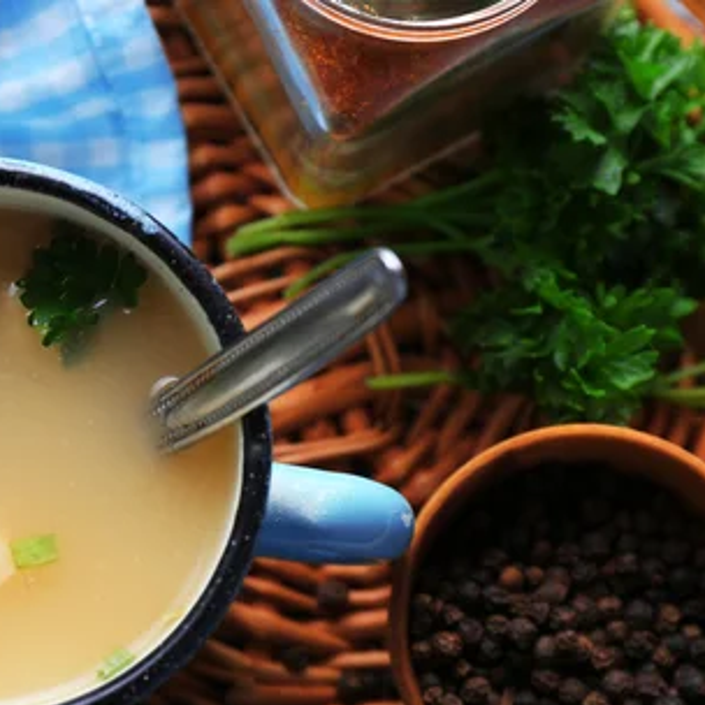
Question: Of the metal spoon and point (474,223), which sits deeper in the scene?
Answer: Point (474,223)

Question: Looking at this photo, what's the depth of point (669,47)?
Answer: 0.420 m

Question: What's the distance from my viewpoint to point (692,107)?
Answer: 0.420 m

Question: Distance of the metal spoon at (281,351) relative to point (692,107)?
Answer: 0.117 m

